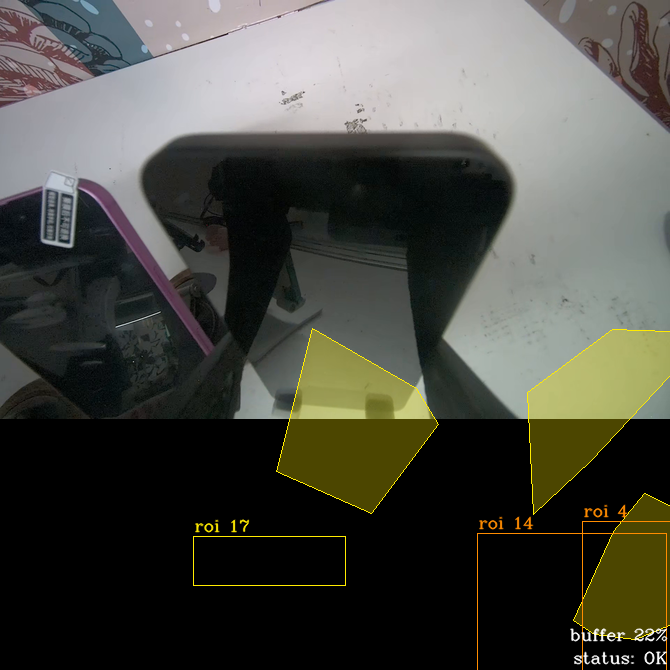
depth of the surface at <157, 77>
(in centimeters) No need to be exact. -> 31 centimetres
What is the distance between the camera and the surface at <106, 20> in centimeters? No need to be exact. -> 31 centimetres
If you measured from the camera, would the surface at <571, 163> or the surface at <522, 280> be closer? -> the surface at <522, 280>
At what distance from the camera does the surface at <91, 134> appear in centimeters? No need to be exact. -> 28 centimetres
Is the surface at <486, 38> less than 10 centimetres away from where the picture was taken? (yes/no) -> no
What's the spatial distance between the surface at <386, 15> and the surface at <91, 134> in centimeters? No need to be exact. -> 40 centimetres
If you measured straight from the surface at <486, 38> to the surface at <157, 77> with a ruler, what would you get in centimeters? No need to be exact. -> 42 centimetres
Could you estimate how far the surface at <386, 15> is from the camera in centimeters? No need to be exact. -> 32 centimetres
